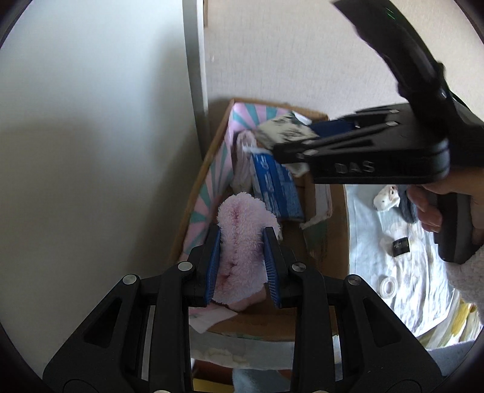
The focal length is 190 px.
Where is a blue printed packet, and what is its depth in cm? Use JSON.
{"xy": [277, 188], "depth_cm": 29.4}
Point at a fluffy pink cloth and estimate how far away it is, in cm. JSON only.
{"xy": [242, 241], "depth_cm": 11.0}
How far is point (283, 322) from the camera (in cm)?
21.3
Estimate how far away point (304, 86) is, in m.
0.261
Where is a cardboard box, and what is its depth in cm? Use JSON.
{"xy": [320, 238], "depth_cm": 23.5}
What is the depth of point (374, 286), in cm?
26.6
